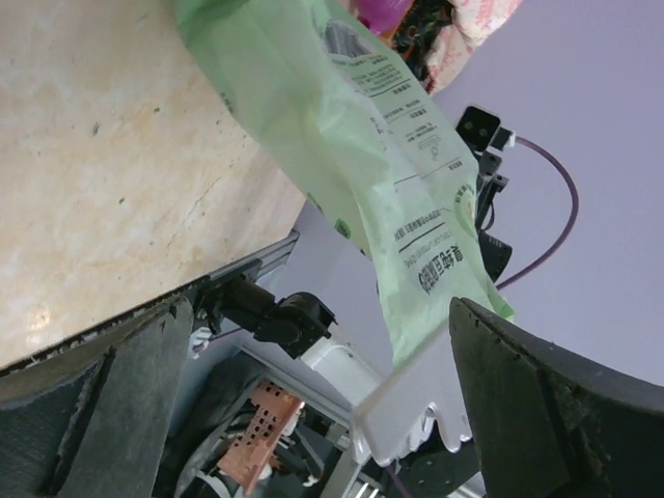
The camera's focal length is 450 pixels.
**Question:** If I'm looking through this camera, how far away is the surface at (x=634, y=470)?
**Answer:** It's about 0.062m away.

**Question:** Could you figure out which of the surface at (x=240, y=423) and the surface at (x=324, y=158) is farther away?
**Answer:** The surface at (x=240, y=423) lies farther out.

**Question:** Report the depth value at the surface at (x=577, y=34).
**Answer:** Somewhere near 0.773m.

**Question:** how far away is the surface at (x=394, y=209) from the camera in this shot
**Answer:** I'd say 0.261m.

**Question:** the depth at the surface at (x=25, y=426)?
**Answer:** The depth is 0.064m.

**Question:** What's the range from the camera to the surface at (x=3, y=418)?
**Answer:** Roughly 0.060m.

